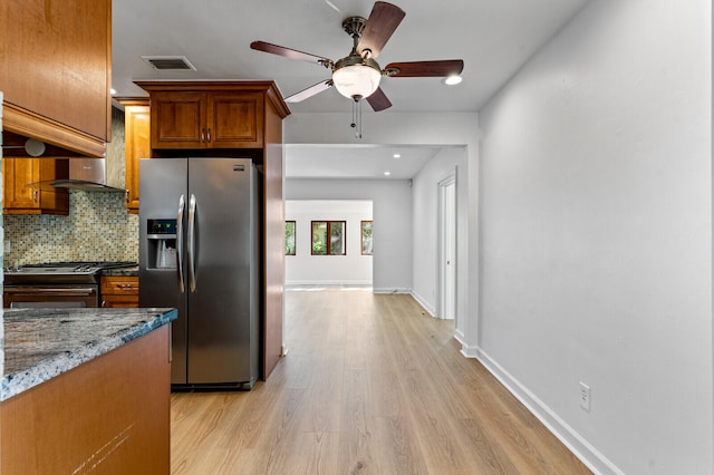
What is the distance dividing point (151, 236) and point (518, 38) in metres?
2.97

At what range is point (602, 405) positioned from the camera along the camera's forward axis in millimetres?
2025

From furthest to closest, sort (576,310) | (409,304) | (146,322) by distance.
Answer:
(409,304) > (576,310) > (146,322)

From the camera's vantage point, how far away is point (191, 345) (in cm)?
307

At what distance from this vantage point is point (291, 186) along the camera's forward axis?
8.44 meters

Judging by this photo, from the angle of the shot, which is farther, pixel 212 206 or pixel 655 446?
pixel 212 206

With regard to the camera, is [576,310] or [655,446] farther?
[576,310]

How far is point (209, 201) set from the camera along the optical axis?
305 cm

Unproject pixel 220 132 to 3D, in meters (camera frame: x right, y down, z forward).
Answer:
(-1.13, -0.87, 3.24)

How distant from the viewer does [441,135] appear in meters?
4.05

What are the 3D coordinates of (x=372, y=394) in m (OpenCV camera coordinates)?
(0.12, 1.21, 3.05)

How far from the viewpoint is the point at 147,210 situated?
3.04m

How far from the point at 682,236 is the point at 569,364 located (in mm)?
1076

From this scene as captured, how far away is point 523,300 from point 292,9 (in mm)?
2500

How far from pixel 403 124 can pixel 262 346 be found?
8.35 ft

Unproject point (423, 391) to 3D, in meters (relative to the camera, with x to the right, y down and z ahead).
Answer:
(0.52, 1.22, 3.10)

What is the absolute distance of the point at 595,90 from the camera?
6.89 feet

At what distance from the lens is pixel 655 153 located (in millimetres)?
1692

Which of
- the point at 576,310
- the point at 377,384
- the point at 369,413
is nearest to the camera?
the point at 576,310

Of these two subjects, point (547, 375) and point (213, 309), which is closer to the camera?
point (547, 375)

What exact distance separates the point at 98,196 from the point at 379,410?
3.43 m

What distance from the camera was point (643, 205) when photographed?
1.76 m

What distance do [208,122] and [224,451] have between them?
243 cm
